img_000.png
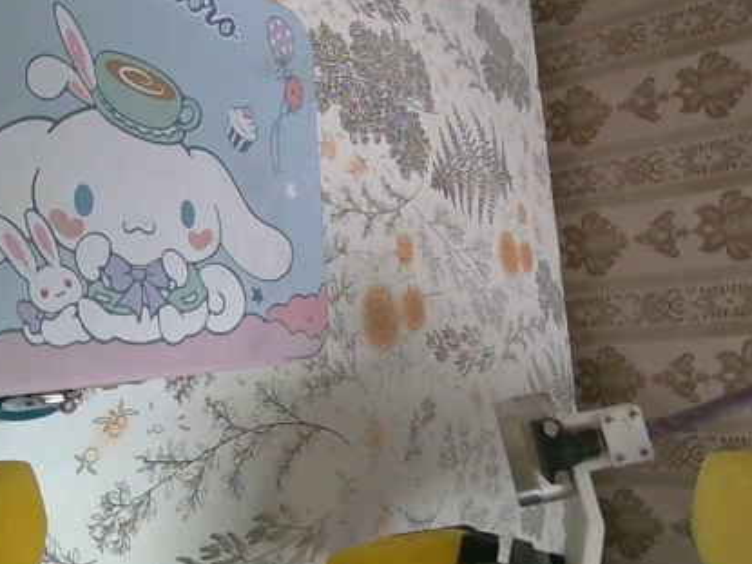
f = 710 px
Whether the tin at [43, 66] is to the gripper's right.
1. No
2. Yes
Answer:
1.
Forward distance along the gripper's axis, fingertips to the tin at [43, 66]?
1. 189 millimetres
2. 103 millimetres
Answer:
2.
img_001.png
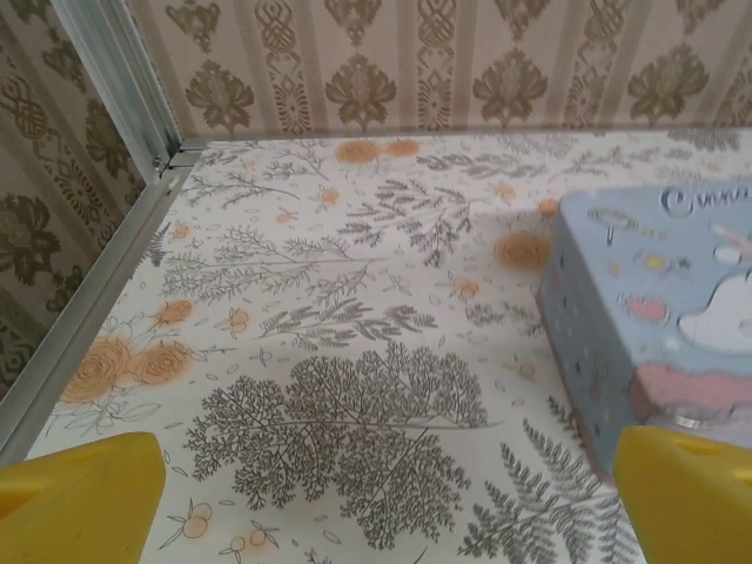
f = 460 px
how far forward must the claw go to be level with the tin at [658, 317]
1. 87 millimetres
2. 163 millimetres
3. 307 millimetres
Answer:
1.
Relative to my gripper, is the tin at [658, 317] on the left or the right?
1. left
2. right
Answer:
2.
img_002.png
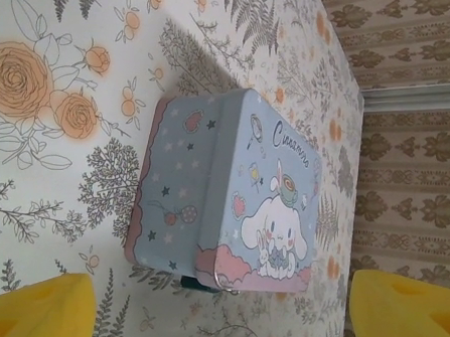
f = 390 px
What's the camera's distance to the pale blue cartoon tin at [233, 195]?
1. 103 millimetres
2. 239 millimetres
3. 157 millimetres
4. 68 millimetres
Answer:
2.
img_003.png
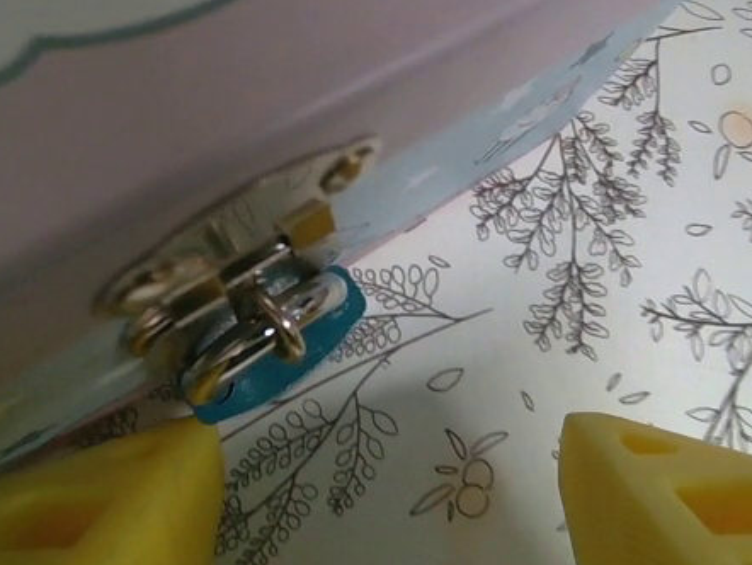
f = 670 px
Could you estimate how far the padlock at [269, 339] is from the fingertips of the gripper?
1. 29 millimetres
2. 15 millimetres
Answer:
1.
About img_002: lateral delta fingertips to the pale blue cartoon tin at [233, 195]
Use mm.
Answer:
Right by 8 millimetres.
